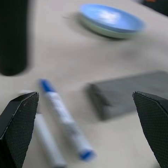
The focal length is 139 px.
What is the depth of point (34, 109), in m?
0.09
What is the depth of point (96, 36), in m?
0.35
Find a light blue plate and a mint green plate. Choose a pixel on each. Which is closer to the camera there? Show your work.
Light blue plate: pixel (113, 21), depth ≈ 41.2 cm
Mint green plate: pixel (102, 32), depth ≈ 34.7 cm
Depths: 34.7 < 41.2
Closer: mint green plate
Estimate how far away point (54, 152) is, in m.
0.14
